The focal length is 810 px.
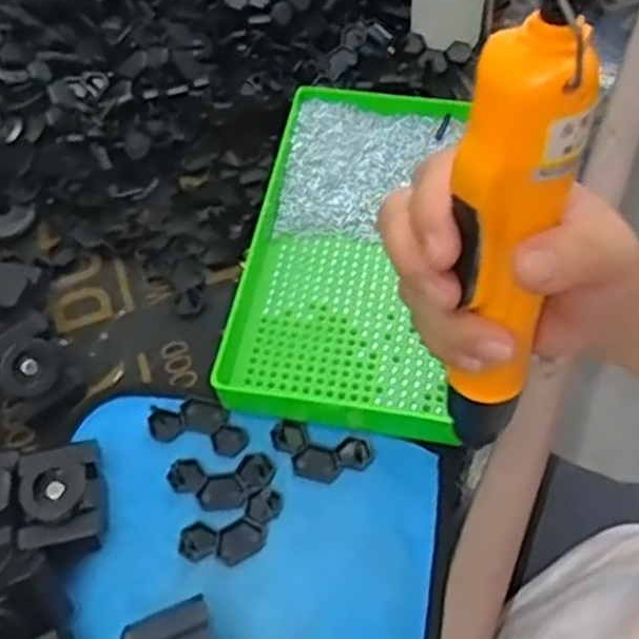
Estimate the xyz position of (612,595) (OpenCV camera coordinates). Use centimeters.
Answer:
(15.2, 14.0, 44.0)

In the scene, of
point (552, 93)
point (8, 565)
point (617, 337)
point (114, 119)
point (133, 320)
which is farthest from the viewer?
point (114, 119)

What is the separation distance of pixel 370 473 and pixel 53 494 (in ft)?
0.55

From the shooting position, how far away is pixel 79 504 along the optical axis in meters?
0.43

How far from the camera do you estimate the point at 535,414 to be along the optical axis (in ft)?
1.43

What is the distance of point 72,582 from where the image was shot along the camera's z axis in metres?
0.44

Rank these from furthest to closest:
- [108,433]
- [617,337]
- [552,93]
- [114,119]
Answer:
[114,119], [108,433], [617,337], [552,93]

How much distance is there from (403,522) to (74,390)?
8.03 inches

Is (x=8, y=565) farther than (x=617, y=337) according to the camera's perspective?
Yes

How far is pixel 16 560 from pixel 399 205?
26.3 cm

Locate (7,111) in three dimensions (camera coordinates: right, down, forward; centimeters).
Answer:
(-22.4, -15.0, 57.1)

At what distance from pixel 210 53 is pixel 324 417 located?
1.023ft

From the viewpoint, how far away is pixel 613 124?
58.6 cm

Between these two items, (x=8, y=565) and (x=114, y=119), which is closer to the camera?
(x=8, y=565)

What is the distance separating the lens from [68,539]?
42.2 centimetres

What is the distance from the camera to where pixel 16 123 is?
574 millimetres

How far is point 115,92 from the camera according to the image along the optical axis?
59.2 centimetres

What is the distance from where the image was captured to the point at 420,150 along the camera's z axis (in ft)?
1.81

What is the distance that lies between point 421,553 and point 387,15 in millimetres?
425

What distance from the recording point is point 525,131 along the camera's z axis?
23.3 centimetres

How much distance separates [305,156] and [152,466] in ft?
0.75

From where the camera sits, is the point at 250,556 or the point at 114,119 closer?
the point at 250,556

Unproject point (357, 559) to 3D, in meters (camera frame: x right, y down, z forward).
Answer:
(0.020, 0.122, 0.439)
